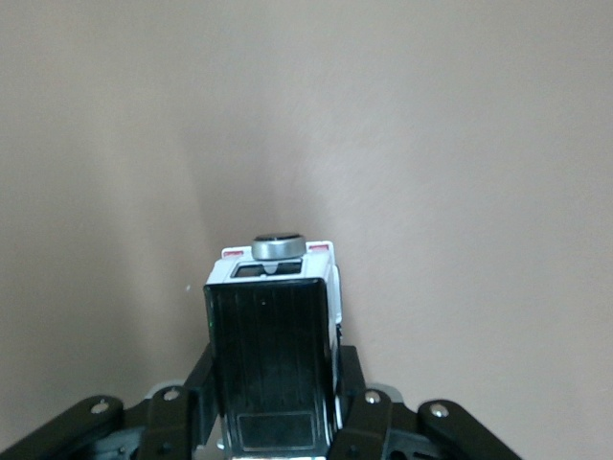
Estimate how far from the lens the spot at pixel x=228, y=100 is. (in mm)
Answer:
277 mm.
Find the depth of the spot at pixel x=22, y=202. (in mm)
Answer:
280 mm.
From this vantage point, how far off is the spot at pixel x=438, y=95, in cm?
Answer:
27.8 cm.
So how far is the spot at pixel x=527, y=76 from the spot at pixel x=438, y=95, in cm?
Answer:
6.9 cm.
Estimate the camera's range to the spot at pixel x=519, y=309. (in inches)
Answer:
11.3 in.
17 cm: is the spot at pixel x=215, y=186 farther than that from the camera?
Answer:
Yes.
